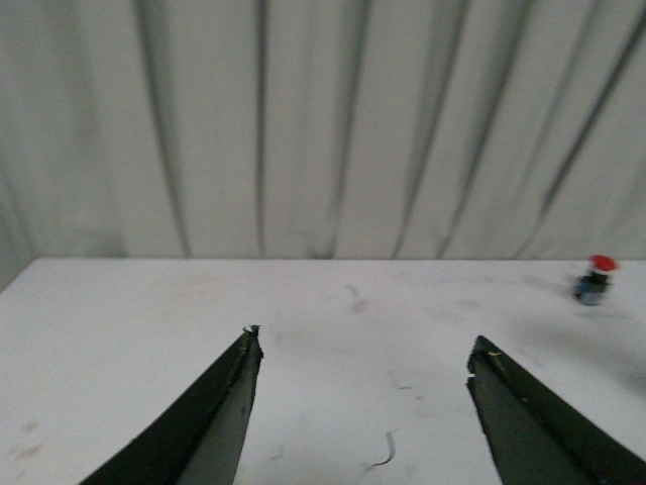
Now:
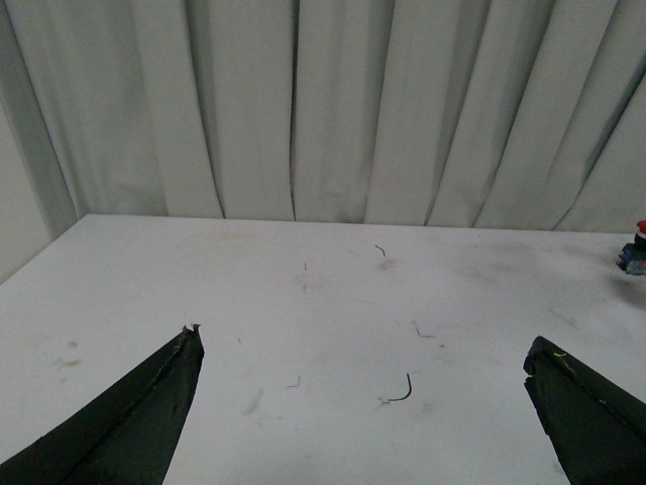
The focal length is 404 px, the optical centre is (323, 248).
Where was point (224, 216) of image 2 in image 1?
[188, 256]
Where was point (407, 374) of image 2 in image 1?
[388, 433]
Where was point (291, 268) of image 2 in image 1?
[263, 315]
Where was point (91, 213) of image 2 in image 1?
[40, 258]
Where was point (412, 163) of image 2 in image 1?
[381, 202]
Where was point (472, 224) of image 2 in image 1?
[439, 256]
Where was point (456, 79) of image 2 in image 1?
[424, 124]
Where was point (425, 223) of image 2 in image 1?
[394, 257]
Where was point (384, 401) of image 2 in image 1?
[368, 467]
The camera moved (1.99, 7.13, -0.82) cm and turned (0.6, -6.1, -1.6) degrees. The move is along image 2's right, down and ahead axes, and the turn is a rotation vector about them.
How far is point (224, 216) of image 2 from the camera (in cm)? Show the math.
Same point in image 1: (188, 256)
Lens distortion: small
With the camera's turn undone = (188, 256) rotated by (-0.6, 6.1, 1.6) degrees = (234, 257)
Shift in y = 257 - 216 = 41 px
Pixels from centre = 257 - 248 = 9 px
Depth = (focal length * move down - pixels from centre * move ahead) / shift = (404 * 7.13 - 9 * (-0.82)) / 41 = (2880.52 - (-7.38)) / 41 = 2887.9 / 41 = 70.4 cm
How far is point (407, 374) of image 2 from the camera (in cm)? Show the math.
Same point in image 1: (388, 433)
Lens distortion: small
With the camera's turn undone = (388, 433) rotated by (-0.6, 6.1, 1.6) degrees = (428, 445)
Shift in y = 445 - 374 = 71 px
Pixels from centre = 445 - 248 = 197 px
Depth = (focal length * move down - pixels from centre * move ahead) / shift = (404 * 7.13 - 197 * (-0.82)) / 71 = (2880.52 - (-161.54)) / 71 = 3042.06 / 71 = 42.8 cm
